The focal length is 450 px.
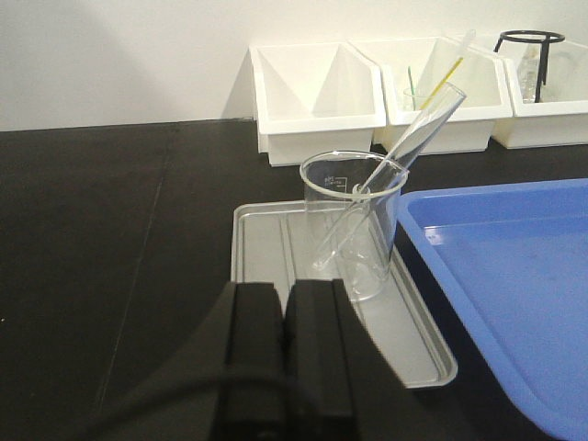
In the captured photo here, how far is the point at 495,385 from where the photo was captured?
0.934ft

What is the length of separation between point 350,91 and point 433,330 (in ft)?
1.358

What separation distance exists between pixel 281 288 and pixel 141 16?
502 millimetres

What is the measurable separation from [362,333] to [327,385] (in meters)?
0.018

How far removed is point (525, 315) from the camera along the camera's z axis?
337mm

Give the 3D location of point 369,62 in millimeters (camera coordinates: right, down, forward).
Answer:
(110, -178, 584)

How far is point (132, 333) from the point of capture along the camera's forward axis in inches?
13.23

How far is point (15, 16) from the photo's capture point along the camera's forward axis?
65.4 cm

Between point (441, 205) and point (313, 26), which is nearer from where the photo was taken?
point (441, 205)

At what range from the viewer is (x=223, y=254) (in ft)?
1.369

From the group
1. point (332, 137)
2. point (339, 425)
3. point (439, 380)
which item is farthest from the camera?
point (332, 137)

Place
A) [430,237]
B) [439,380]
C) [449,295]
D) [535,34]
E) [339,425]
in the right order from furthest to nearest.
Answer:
[535,34] > [430,237] > [449,295] > [439,380] > [339,425]

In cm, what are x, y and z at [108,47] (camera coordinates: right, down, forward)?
(-26.4, -23.3, 68.8)

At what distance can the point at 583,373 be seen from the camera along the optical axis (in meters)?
0.290

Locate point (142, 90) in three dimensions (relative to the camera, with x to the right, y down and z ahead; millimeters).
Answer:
(-225, -177, 724)

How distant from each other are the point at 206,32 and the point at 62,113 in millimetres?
266

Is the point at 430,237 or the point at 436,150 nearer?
the point at 430,237

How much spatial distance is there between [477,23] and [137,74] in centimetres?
54.6

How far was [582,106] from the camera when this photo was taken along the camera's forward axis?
1.854ft

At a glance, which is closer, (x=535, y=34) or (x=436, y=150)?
(x=436, y=150)

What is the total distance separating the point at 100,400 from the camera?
286 millimetres

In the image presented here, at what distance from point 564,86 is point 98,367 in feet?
2.311

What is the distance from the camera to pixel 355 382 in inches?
3.08
